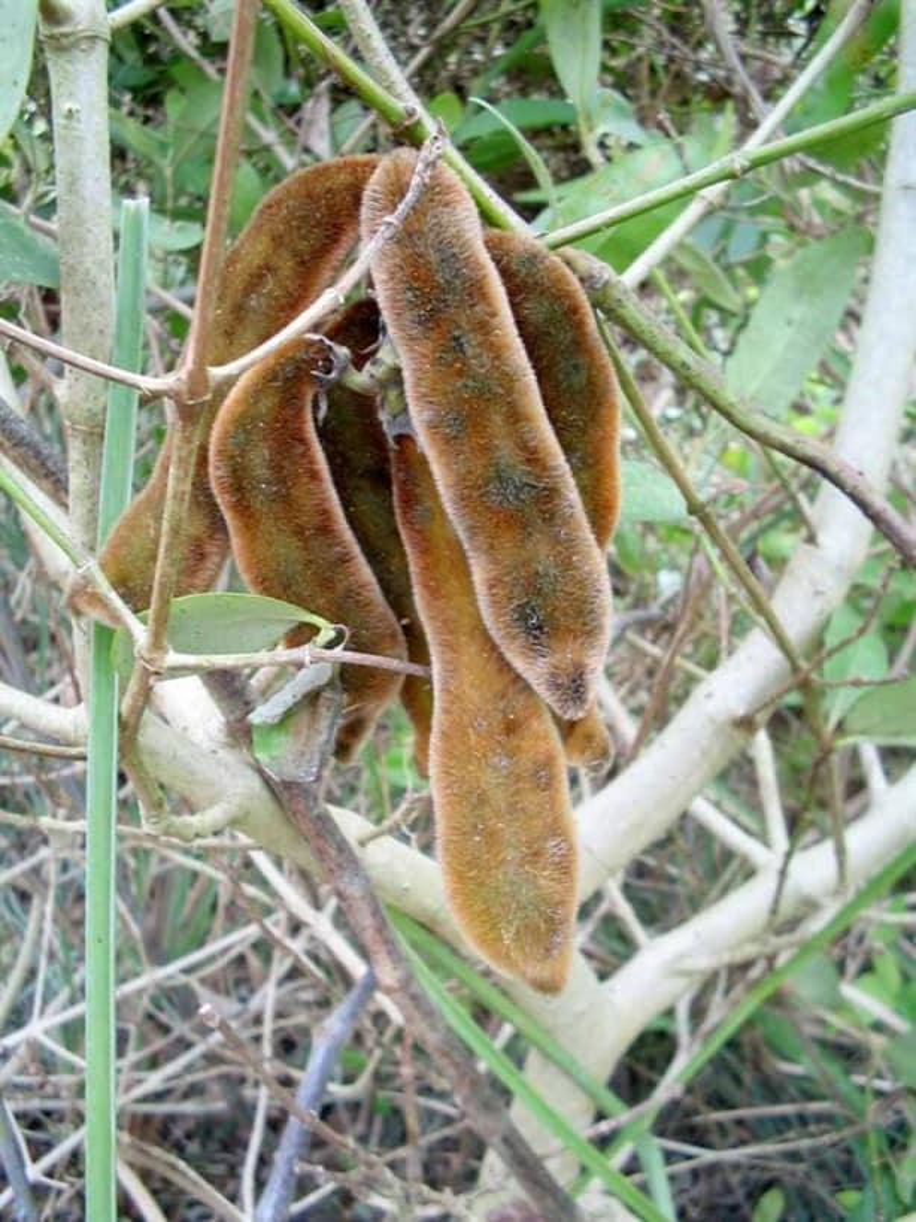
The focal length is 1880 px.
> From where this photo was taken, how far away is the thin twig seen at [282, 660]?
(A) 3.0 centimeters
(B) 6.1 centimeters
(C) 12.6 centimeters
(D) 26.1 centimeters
D
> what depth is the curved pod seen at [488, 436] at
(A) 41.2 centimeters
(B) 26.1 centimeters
B
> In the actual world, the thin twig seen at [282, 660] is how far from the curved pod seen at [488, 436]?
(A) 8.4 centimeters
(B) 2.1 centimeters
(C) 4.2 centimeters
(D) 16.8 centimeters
C
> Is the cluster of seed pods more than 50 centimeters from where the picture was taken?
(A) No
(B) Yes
A
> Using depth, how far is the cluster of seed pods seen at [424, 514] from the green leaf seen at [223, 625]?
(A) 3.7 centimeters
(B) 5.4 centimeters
A
